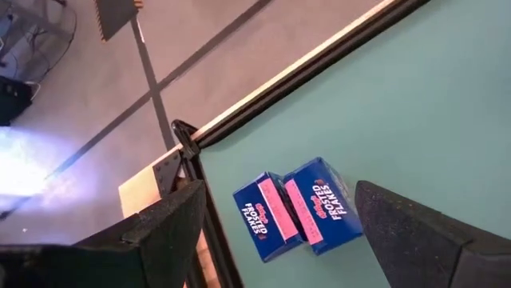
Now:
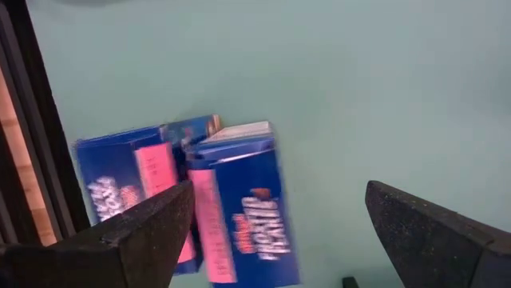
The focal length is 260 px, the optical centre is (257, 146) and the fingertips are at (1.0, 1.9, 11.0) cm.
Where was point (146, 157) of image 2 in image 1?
[263, 186]
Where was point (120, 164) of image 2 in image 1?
[252, 194]
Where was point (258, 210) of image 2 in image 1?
[321, 191]
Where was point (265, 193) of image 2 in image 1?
[322, 181]
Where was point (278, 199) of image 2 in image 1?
[329, 184]
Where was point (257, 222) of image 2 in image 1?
[323, 197]
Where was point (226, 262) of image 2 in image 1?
[314, 227]
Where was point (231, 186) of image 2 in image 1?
[304, 182]
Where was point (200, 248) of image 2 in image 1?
[300, 224]
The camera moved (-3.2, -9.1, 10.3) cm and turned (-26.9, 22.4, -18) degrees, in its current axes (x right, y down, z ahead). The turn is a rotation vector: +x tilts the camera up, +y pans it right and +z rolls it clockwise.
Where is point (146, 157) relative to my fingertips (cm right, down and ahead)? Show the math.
In image 1: (263, 186)
Lens distortion: small
Without the rotation = (263, 186) rotated by (26.9, -22.4, 18) degrees = (161, 41)
Disparity in y = 41 - 157 = -116 px
Pixels from centre = 41 - 146 = -105 px
Depth = (focal length * move down - pixels from centre * move ahead) / disparity = (260 * (-9.1) - (-105) * 10.3) / (-116) = (-2366 - (-1081.5)) / (-116) = -1284.5 / (-116) = 11.1 cm
Right of the camera = (x - centre x) * depth / focal length = (146 - 257) * 11.1 / 260 = -4.7 cm
Down from the camera = (y - centre y) * depth / focal length = (157 - 146) * 11.1 / 260 = 0.5 cm
From the fingertips = (right, down, depth) - fingertips = (-4.7, 0.5, 11.1) - (1.0, 1.9, 11.0) = (-5.7, -1.4, 0.1) cm
Is that point where the fingertips would close? no
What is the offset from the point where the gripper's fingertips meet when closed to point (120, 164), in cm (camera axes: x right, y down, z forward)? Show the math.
In image 1: (252, 194)
Lens distortion: small
Without the rotation = (252, 194) rotated by (26.9, -22.4, 18) degrees = (146, 46)
Disparity in y = 46 - 164 = -118 px
Pixels from centre = 46 - 146 = -100 px
Depth = (focal length * move down - pixels from centre * move ahead) / disparity = (260 * (-9.1) - (-100) * 10.3) / (-118) = (-2366 - (-1030)) / (-118) = -1336 / (-118) = 11.3 cm
Right of the camera = (x - centre x) * depth / focal length = (120 - 257) * 11.3 / 260 = -6.0 cm
Down from the camera = (y - centre y) * depth / focal length = (164 - 146) * 11.3 / 260 = 0.8 cm
From the fingertips = (right, down, depth) - fingertips = (-6.0, 0.8, 11.3) - (1.0, 1.9, 11.0) = (-7.0, -1.1, 0.3) cm
Is that point where the fingertips would close? no
